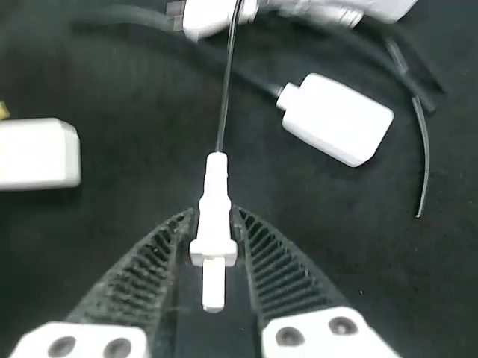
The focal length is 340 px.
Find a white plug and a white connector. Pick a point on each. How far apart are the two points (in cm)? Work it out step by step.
White plug: pixel (332, 117), depth ≈ 17.0 cm
White connector: pixel (213, 251), depth ≈ 11.6 cm
Offset in the image plane ≈ 7.9 cm
Depth offset = 17.0 − 11.6 = 5.4 cm
Total distance = √(offset in the image plane² + depth offset²) = √(7.9² + 5.4²) = 9.6 cm
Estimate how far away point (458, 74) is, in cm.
19.7
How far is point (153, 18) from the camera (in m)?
0.195
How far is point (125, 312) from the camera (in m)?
0.083
